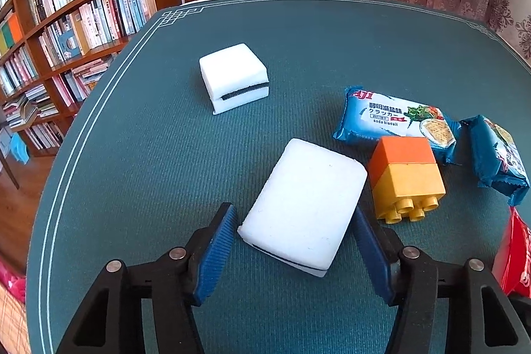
For an arm entering from the left edge of the camera's view, which of the orange-and-yellow toy block at pixel (407, 178) or the flat white sponge is first in line? the flat white sponge
Which side of the orange-and-yellow toy block at pixel (407, 178), left or right from the camera's view, can a gripper come in from sideways with no risk of bumping the flat white sponge? right
